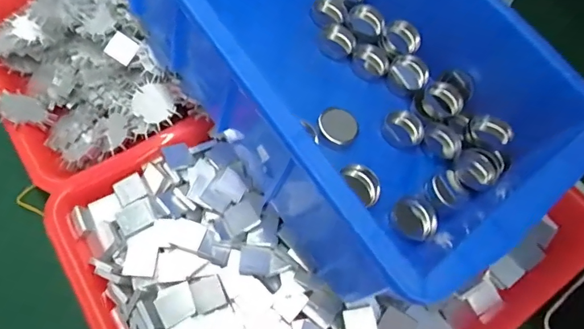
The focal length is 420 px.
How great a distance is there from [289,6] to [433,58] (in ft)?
0.427

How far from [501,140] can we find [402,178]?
86 millimetres

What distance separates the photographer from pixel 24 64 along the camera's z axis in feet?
1.193

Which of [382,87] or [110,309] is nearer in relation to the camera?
[110,309]

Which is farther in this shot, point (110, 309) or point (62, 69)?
point (62, 69)

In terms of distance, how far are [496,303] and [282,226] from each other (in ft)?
0.491

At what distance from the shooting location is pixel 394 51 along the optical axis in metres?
0.336

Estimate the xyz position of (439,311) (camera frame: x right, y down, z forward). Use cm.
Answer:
(9.4, 9.4, 26.7)

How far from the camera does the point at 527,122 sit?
0.990 feet

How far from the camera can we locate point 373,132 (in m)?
0.302

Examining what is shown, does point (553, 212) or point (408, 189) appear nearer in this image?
point (408, 189)

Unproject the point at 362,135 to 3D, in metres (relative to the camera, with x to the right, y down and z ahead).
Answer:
(0.051, -0.021, 0.298)

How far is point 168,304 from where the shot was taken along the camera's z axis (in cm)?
26.6

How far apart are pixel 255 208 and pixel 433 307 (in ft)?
0.439

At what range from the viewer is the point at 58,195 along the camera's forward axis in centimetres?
29.5

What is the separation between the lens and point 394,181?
28.7 centimetres

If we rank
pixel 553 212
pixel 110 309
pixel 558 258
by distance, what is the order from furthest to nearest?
pixel 553 212
pixel 558 258
pixel 110 309

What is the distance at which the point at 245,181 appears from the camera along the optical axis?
301mm

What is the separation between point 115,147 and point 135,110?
0.033m

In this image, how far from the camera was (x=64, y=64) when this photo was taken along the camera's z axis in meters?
0.357

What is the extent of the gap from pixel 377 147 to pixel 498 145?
3.66 inches

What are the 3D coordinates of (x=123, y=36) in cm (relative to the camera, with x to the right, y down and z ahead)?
(-13.8, -10.5, 34.1)

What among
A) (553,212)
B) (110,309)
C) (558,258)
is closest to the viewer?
(110,309)
